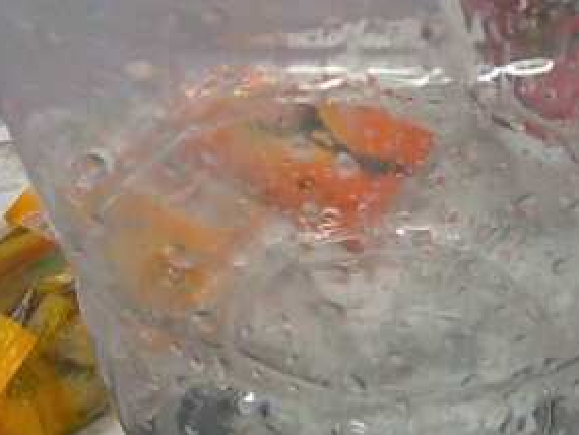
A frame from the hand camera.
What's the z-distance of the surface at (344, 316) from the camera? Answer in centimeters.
About 6.0 cm.
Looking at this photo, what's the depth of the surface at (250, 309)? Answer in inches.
I'd estimate 2.4 in.
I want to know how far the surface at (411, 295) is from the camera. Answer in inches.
It's 2.4 in away.
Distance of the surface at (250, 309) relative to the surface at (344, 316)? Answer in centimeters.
~0.7 cm
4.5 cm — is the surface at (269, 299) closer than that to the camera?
no
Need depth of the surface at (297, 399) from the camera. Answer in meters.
Somewhere near 0.060 m.
